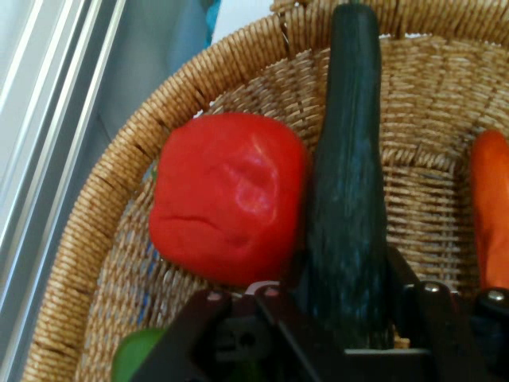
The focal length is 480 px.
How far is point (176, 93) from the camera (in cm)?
21.3
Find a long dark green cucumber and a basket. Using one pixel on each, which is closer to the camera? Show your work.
Long dark green cucumber: pixel (347, 218), depth ≈ 16.4 cm
Basket: pixel (110, 288), depth ≈ 21.8 cm
Compare the depths: 16.4 < 21.8
Closer to the camera: long dark green cucumber
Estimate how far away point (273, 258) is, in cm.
19.2
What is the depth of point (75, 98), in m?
0.392
